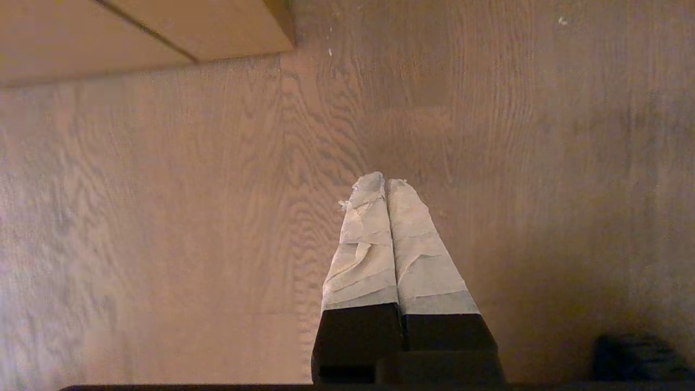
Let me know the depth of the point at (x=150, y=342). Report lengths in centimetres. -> 61 cm
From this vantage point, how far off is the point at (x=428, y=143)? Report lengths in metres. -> 0.55 m
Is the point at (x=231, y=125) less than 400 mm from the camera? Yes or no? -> no
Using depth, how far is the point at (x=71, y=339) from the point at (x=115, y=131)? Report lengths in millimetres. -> 381 mm
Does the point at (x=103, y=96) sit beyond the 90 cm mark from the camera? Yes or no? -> no
